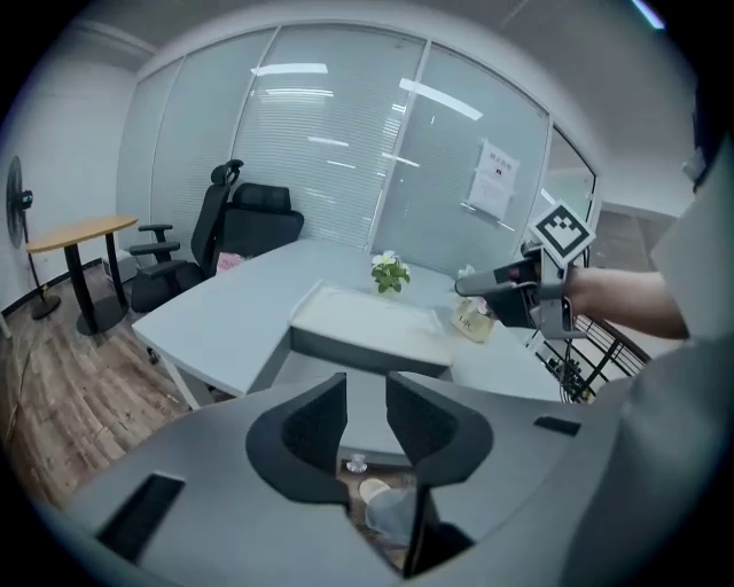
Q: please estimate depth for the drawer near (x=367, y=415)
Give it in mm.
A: 192
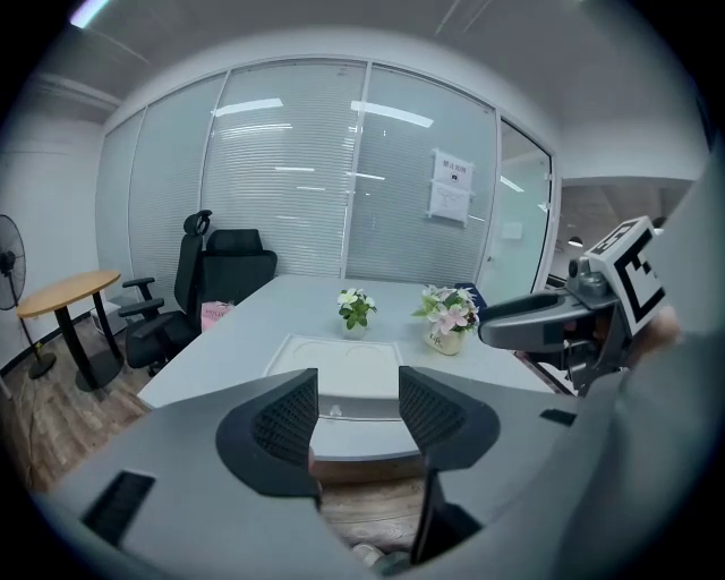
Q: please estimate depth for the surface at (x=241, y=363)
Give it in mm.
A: 333
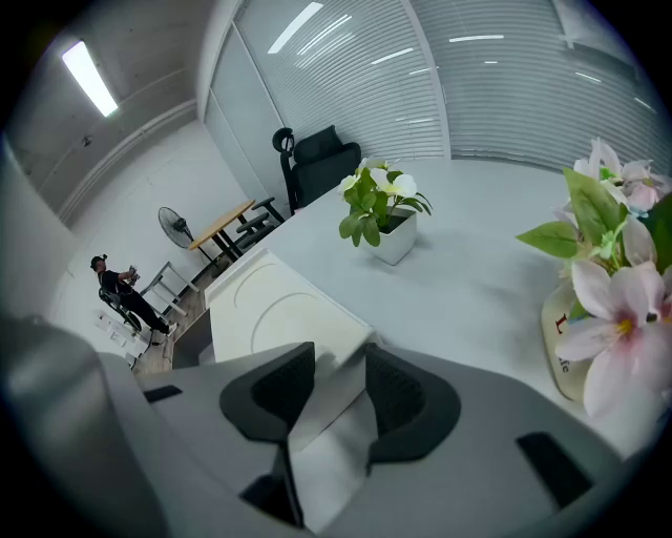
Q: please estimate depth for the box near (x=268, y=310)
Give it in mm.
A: 162
